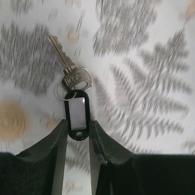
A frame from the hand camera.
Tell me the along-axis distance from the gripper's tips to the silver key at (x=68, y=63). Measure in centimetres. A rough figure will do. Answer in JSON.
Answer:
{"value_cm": 3}
